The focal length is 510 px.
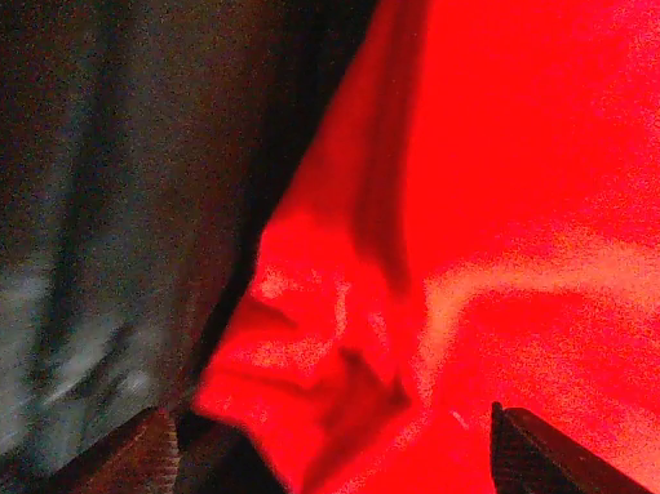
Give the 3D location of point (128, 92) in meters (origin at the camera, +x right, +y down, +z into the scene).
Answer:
(-0.046, -0.035, 0.114)

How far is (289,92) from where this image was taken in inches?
5.57

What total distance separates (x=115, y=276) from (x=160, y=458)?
0.160 ft

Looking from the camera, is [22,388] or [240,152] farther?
[240,152]

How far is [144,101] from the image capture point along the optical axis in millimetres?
115

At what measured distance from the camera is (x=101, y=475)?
0.067 meters

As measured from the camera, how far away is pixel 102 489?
0.067 meters

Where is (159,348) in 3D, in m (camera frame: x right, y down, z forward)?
(-0.045, 0.027, 0.130)

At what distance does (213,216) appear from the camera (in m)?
0.132

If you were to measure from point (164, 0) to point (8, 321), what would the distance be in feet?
0.259

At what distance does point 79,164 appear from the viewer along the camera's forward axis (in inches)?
4.40

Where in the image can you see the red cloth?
(531, 183)

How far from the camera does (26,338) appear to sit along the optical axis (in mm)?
110

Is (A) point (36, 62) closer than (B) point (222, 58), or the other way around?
(A) point (36, 62)

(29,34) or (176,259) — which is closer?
(29,34)

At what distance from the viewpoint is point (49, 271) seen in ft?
0.365

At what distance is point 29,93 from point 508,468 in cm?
11.6
